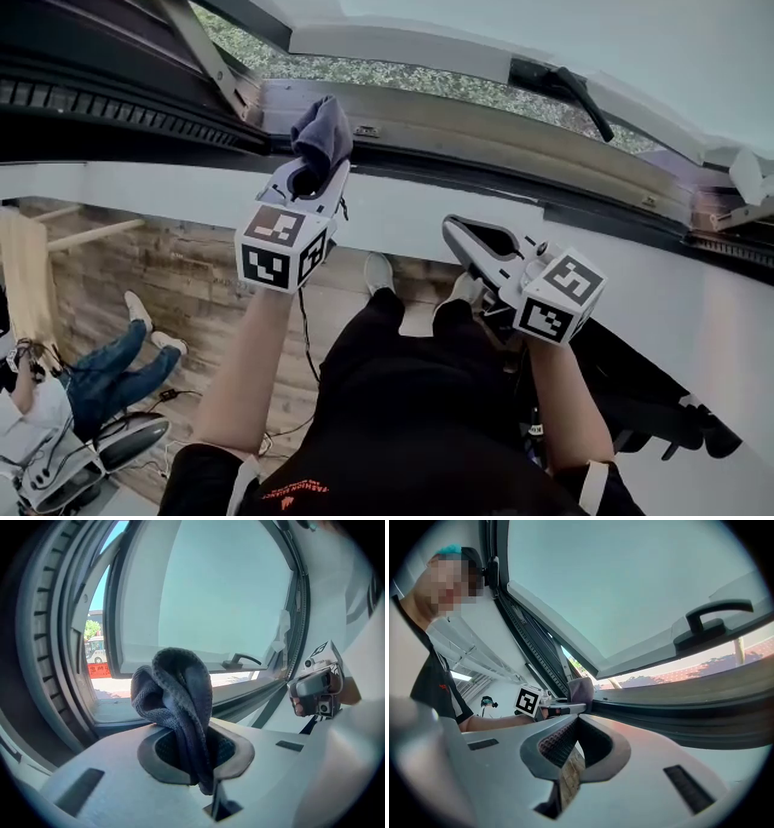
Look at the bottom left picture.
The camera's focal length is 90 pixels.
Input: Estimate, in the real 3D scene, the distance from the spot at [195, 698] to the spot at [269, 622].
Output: The actual distance between the spot at [195, 698] and the spot at [269, 622] is close to 0.569 meters.
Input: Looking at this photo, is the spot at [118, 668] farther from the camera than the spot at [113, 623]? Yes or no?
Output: Yes
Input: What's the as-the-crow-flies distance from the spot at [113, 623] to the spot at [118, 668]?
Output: The estimated distance from the spot at [118, 668] to the spot at [113, 623] is 0.097 meters.
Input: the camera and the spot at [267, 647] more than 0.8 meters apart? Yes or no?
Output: No
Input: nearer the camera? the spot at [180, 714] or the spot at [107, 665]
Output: Measured from the camera, the closer of the spot at [180, 714] and the spot at [107, 665] is the spot at [180, 714].
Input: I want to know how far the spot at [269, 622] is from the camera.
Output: The z-distance from the camera to the spot at [269, 622] is 0.356 meters.
